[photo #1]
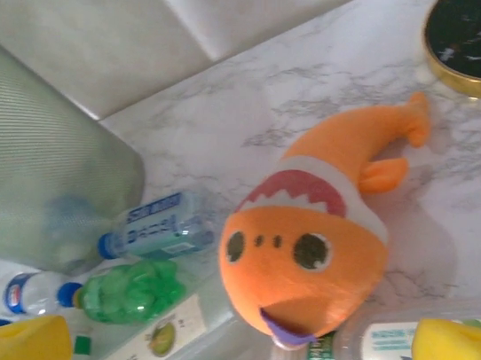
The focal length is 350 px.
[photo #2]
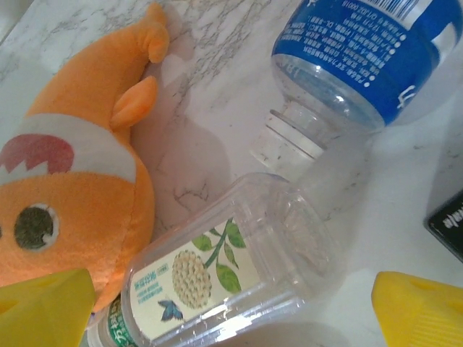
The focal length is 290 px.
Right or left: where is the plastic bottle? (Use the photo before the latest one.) left
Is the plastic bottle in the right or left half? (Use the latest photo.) right
